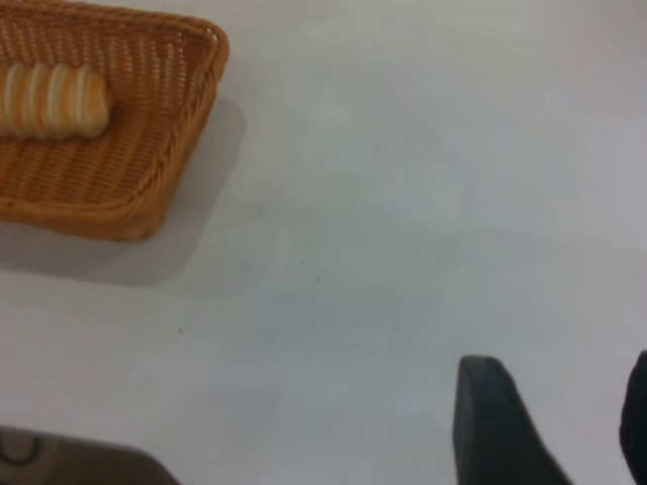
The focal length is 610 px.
nearer the camera, the point at (230, 190) or the point at (104, 364) - the point at (104, 364)
viewer distance to the point at (70, 334) - 0.449m
the point at (377, 364) z distance from camera - 0.437m
the point at (346, 402) camera range - 0.423m
the point at (518, 366) depth estimate - 0.436m
distance camera to the point at (69, 291) - 0.466m
line length the point at (346, 402) to the point at (518, 366) - 0.125m
